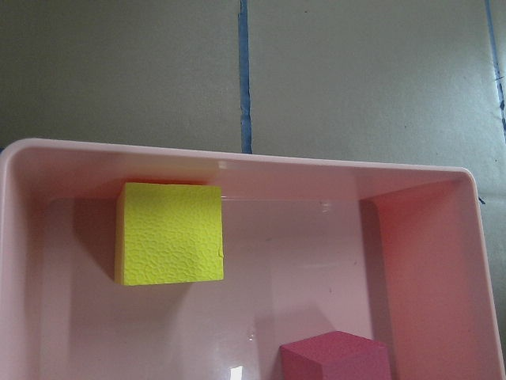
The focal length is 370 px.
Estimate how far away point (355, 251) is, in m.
0.36
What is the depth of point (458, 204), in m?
0.31
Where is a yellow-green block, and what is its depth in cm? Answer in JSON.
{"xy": [169, 233], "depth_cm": 22.7}
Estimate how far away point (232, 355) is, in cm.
29.2
